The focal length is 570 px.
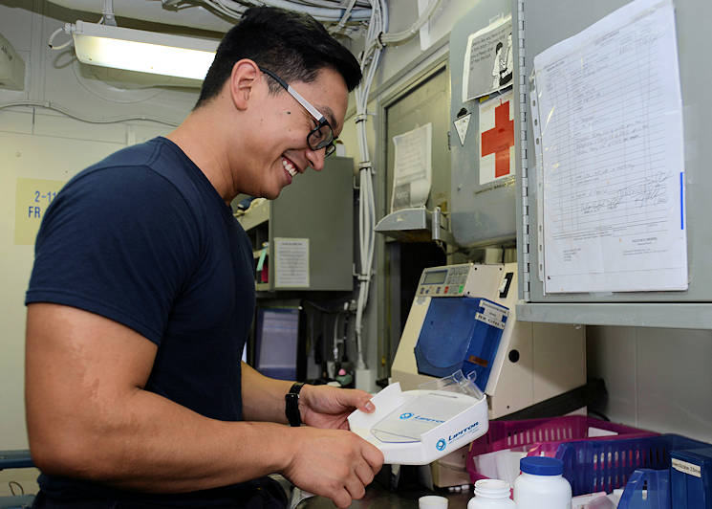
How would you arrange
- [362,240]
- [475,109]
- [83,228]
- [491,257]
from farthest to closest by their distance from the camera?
[362,240] > [491,257] > [475,109] > [83,228]

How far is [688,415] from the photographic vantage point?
127cm

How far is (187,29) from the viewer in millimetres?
3264

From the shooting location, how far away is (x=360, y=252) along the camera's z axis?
278 cm

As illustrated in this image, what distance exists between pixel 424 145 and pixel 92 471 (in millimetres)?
1777

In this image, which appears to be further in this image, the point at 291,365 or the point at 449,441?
the point at 291,365

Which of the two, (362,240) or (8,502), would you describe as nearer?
(8,502)

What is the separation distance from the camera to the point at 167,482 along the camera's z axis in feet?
2.59

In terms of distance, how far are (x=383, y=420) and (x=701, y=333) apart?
725 millimetres

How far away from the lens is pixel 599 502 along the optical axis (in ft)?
3.50

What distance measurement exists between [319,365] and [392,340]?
2.20ft

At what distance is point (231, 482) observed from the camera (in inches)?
32.9

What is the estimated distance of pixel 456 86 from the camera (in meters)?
1.65

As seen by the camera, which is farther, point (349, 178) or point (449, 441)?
point (349, 178)

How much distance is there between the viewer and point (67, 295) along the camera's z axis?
2.29ft

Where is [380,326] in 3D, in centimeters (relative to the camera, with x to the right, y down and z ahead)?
(11, 32, 258)

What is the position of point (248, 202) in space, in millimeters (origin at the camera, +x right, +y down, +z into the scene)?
(-639, -311, 3428)

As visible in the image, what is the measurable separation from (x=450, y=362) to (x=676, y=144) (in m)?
0.81

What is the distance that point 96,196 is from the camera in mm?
760

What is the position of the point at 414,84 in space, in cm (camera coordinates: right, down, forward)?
(24, -69, 234)

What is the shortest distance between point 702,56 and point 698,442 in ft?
2.67

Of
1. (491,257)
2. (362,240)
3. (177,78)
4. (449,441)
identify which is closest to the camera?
(449,441)

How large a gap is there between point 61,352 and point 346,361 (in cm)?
221
